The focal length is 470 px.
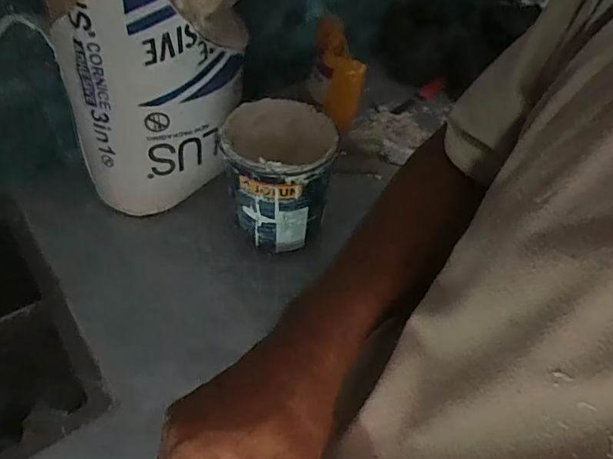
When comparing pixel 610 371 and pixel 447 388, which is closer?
pixel 610 371

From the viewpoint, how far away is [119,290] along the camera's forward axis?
64.8 centimetres

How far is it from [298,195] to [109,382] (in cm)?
32.3

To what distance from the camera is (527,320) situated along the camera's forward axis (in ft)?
0.613

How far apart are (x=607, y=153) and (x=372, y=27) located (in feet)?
2.971

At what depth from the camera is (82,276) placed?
0.644 m

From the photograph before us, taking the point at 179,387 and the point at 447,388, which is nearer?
the point at 447,388

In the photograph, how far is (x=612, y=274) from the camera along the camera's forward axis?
156 mm

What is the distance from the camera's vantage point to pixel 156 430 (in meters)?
0.518

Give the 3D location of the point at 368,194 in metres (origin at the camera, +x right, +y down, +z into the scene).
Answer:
(0.108, -0.061, 0.823)

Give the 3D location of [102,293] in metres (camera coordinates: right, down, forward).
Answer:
(-0.277, 0.086, 0.641)

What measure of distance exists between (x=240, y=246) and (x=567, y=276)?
1.884ft

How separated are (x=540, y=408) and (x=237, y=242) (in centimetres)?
57.3

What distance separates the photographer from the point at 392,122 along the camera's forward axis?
0.942 metres

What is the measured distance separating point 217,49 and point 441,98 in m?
0.576

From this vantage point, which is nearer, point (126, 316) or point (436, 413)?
point (436, 413)

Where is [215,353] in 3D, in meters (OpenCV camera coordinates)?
(-0.113, 0.154, 0.588)

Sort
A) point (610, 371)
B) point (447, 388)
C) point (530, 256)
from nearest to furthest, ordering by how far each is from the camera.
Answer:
1. point (610, 371)
2. point (530, 256)
3. point (447, 388)

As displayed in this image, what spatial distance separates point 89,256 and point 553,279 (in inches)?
24.96

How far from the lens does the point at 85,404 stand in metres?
0.551

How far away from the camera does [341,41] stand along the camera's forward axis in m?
0.899

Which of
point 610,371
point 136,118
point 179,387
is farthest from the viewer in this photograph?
point 136,118

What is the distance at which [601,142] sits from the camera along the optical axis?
0.567ft
